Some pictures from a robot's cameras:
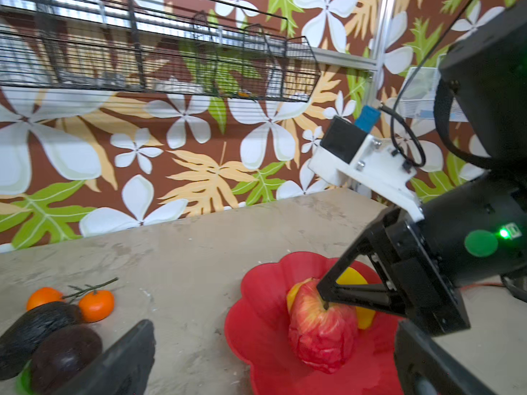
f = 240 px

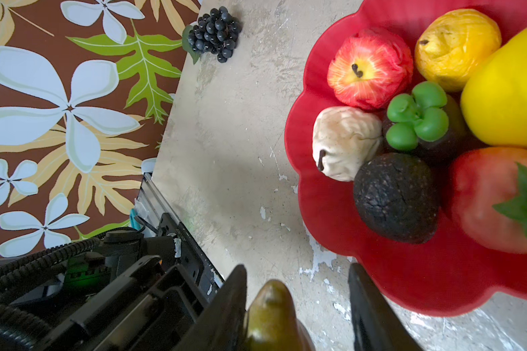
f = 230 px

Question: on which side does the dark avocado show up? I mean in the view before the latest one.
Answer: left

